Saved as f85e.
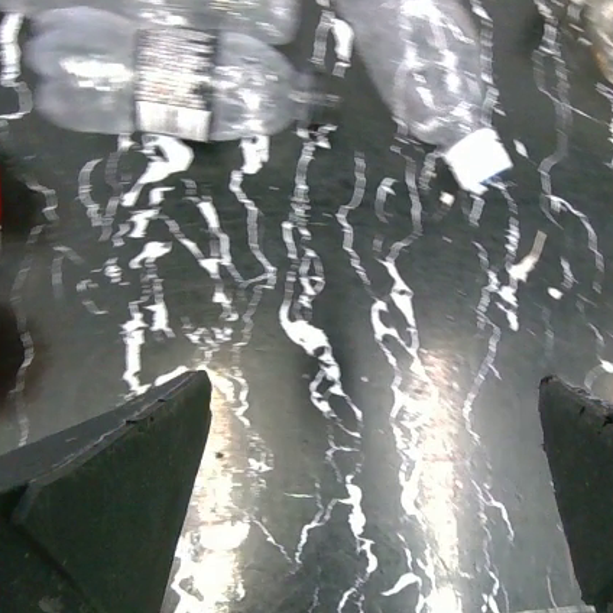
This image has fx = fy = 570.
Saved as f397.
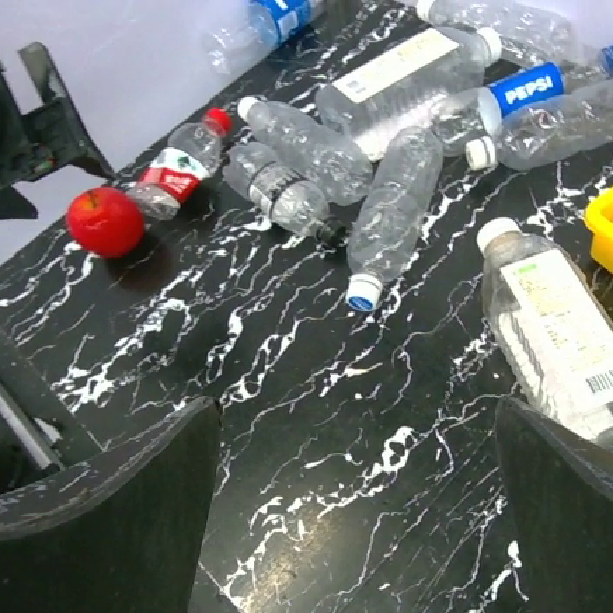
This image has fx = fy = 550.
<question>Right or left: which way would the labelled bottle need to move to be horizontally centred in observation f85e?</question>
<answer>right</answer>
